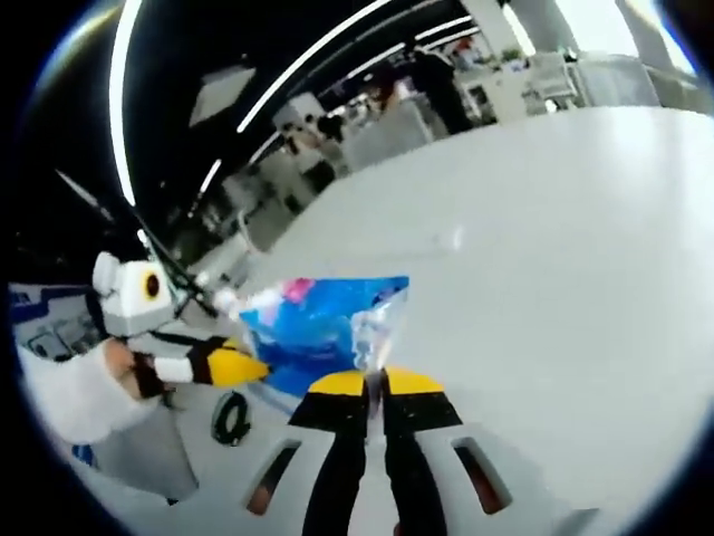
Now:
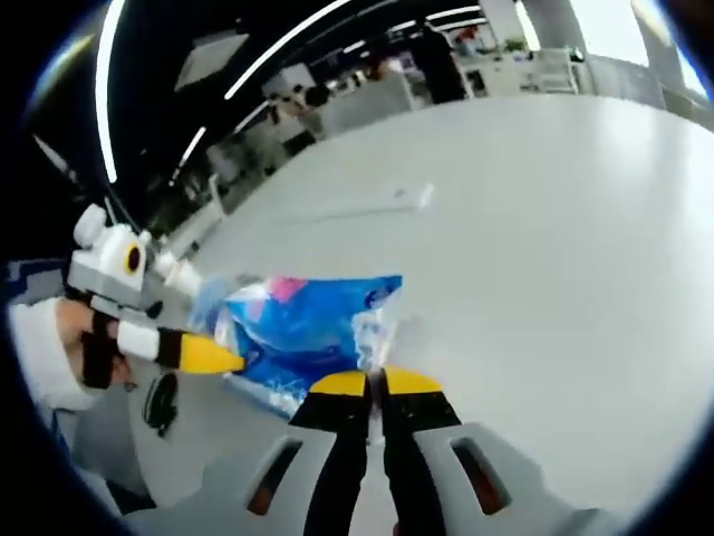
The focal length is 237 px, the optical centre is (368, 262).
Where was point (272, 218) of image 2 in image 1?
[319, 255]
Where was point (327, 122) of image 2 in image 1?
[348, 155]
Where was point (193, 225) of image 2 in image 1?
[220, 256]
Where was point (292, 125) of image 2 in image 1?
[310, 156]
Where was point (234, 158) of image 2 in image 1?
[252, 189]
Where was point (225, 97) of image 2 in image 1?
[238, 130]
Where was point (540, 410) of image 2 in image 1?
[548, 379]
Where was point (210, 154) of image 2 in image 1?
[226, 186]
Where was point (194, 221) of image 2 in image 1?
[221, 253]
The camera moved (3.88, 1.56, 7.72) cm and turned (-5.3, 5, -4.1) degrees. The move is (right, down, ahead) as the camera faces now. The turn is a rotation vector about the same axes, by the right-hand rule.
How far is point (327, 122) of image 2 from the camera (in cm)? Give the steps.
Match in image 1: (348, 155)
Lens distortion: too large to triangulate
Depth ≈ 94.5 cm
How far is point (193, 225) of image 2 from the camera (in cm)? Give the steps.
Match in image 1: (220, 256)
Lens distortion: too large to triangulate
Depth ≈ 162.1 cm
